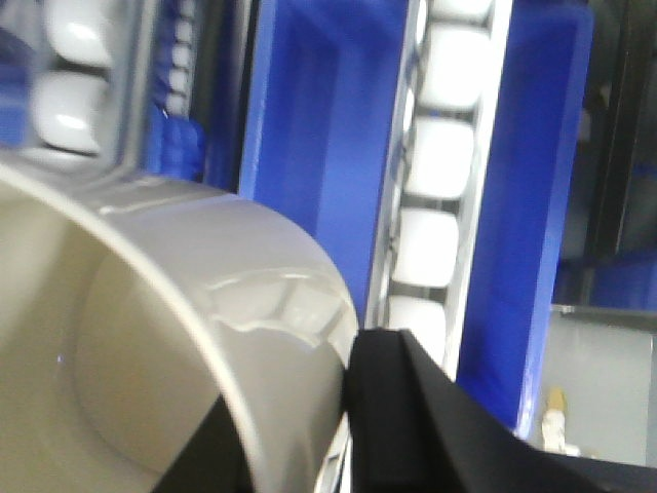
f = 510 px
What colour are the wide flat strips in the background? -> The wide flat strips are blue.
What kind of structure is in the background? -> A rack with rows of rollers
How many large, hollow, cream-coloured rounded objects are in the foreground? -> There is one.
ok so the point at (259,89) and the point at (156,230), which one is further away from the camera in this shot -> The point at (259,89)
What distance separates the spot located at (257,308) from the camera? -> 0.090 meters
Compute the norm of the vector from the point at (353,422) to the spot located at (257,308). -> 0.027 meters
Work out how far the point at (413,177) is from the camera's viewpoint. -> 0.209 meters
